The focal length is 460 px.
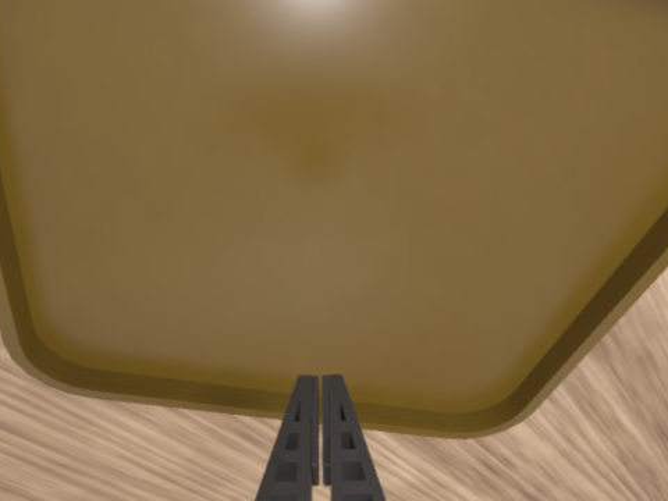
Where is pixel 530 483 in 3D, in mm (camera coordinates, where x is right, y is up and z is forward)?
(137, -162, 324)

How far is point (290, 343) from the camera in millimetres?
219

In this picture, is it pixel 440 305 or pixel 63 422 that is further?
pixel 63 422

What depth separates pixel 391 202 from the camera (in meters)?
0.172

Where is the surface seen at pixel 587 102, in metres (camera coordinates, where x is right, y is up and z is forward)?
(0.082, 0.048, 0.151)

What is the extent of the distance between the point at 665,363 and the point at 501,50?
7.87 inches

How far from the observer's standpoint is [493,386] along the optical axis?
24.6cm

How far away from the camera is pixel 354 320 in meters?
0.211

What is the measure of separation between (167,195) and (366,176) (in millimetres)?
72

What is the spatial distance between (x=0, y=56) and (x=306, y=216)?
107 millimetres

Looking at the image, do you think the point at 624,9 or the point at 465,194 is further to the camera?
the point at 465,194

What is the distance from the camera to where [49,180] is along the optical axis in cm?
16.0

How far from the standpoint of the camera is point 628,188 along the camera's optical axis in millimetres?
172

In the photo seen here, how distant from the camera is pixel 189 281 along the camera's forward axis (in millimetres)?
192

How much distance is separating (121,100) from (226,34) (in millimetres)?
40

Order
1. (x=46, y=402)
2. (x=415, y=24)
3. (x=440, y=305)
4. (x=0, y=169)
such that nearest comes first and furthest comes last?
(x=415, y=24)
(x=0, y=169)
(x=440, y=305)
(x=46, y=402)

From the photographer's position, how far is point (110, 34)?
0.432 feet

